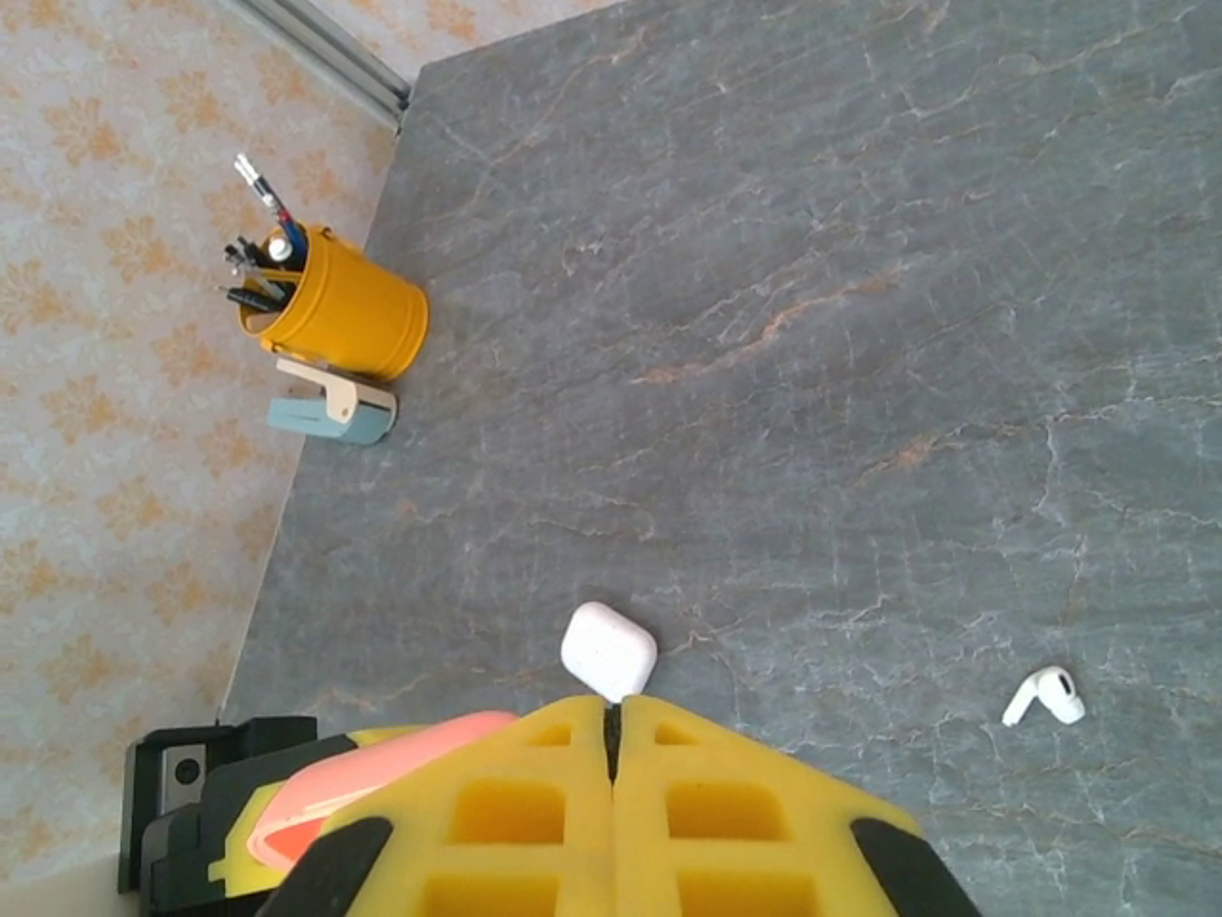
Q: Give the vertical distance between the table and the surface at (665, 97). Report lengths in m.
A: roughly 0.000 metres
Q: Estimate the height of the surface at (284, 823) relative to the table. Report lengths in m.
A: roughly 0.294 metres
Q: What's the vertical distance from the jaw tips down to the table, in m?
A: roughly 0.293 metres
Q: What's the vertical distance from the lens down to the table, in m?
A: roughly 0.376 metres
